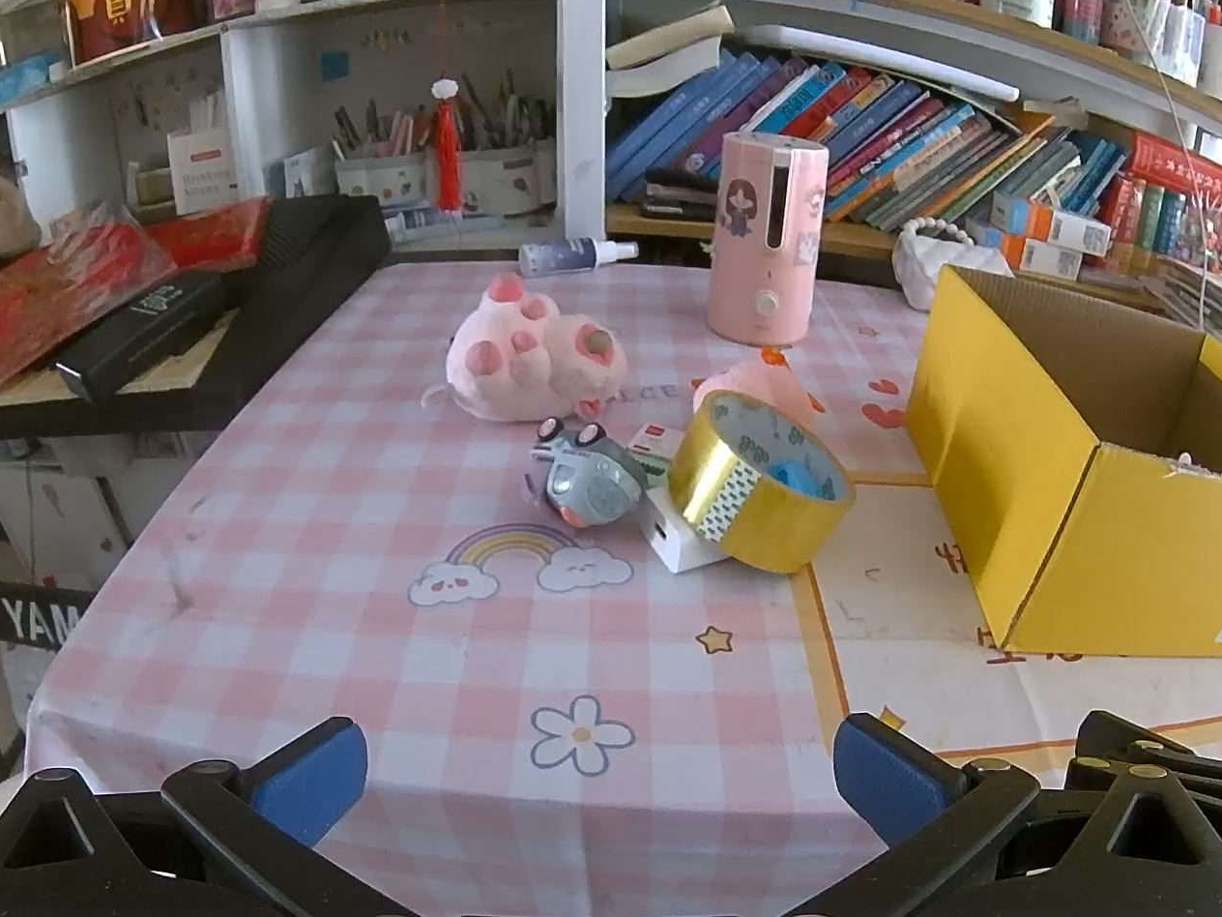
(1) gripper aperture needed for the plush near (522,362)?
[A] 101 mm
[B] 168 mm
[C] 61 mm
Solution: [A] 101 mm
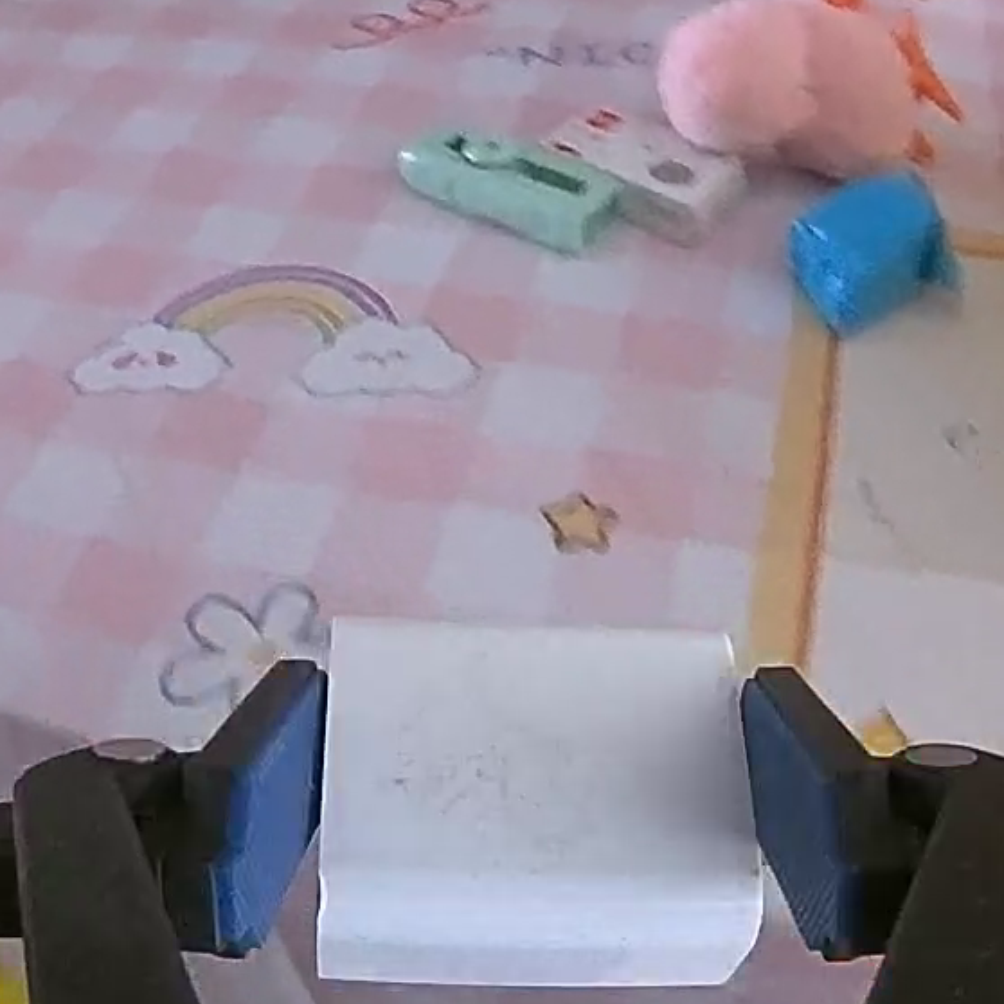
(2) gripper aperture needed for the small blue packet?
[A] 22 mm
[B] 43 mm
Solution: [B] 43 mm
